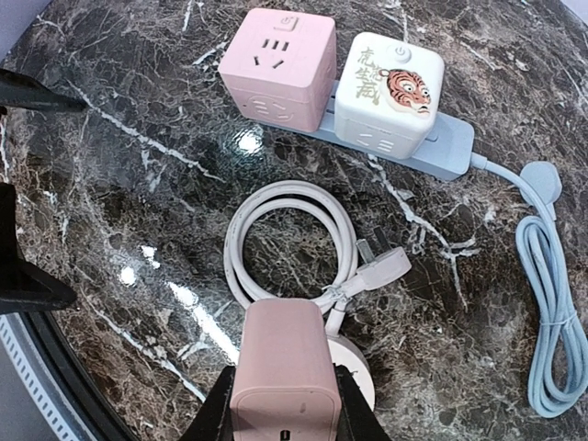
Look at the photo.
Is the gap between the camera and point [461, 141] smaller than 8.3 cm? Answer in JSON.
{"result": false}
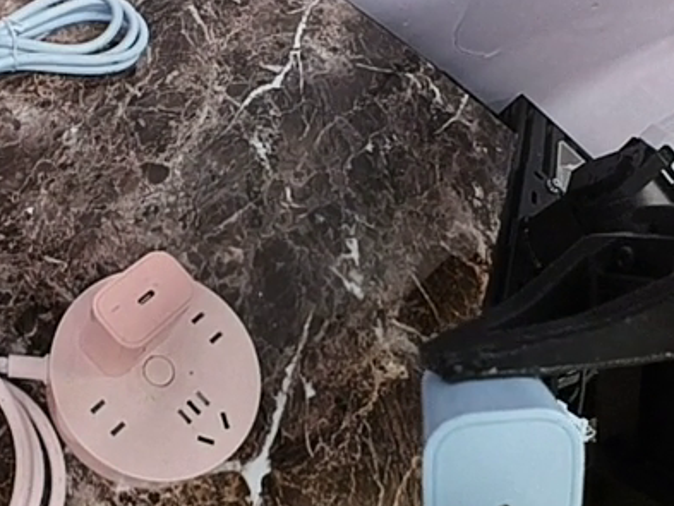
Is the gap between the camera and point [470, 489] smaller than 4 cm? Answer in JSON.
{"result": false}
